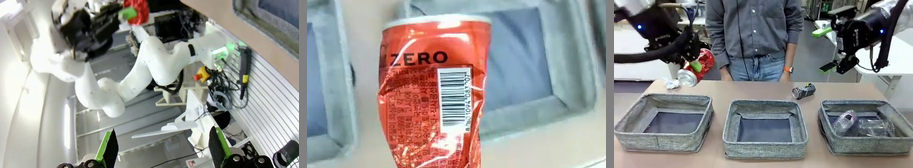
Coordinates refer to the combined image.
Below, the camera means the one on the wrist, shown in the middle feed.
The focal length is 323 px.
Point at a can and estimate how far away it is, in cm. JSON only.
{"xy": [437, 135], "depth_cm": 13.1}
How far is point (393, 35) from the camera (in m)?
0.129
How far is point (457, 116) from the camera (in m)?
0.130
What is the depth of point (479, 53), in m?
0.131
